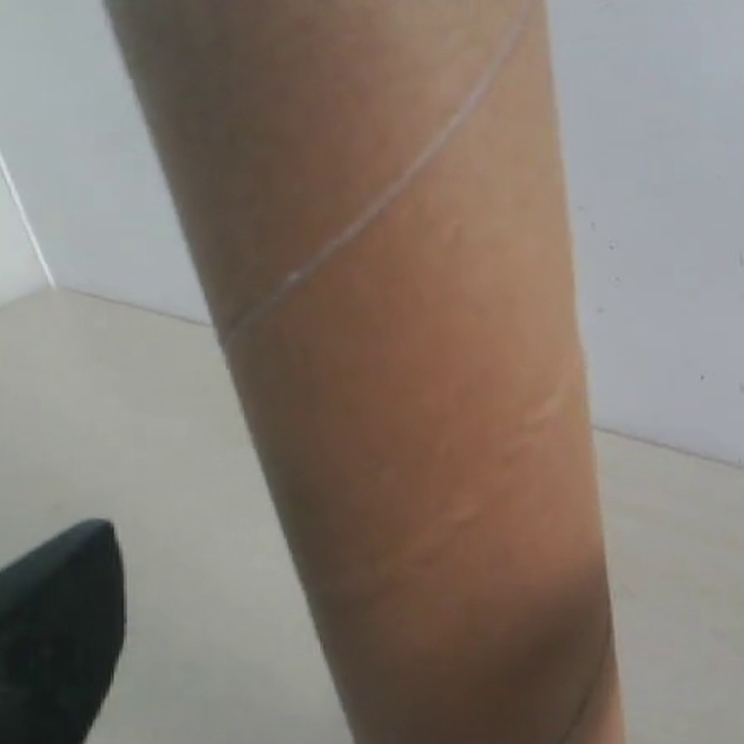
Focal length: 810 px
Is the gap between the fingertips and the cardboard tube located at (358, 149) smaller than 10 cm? Yes.
